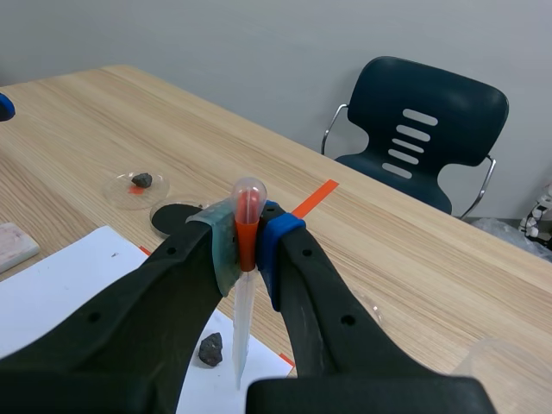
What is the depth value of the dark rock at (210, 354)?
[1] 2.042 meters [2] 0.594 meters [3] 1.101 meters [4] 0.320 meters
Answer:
4
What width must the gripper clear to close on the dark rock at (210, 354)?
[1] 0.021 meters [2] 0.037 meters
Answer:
1
